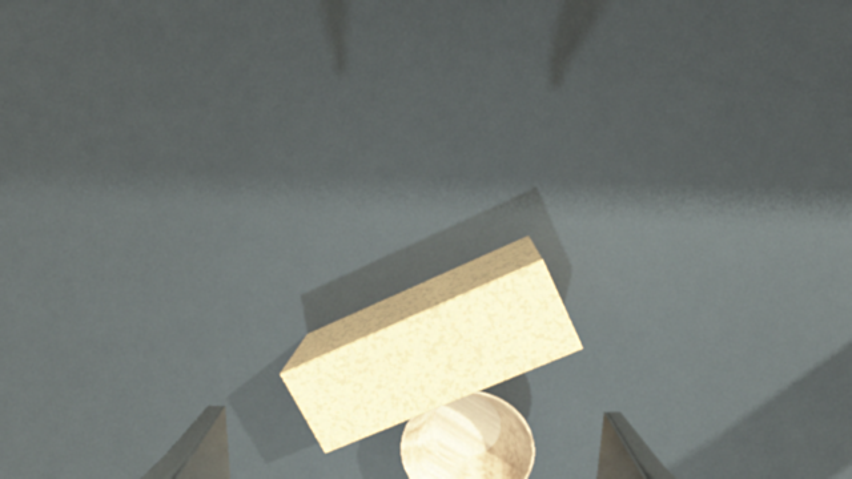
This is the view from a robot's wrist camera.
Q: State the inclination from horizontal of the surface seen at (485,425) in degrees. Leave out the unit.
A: 0
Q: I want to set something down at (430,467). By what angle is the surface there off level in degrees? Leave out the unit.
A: 59
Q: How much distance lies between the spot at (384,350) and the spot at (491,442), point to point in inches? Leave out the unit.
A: 5
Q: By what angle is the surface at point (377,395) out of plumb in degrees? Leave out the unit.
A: 90
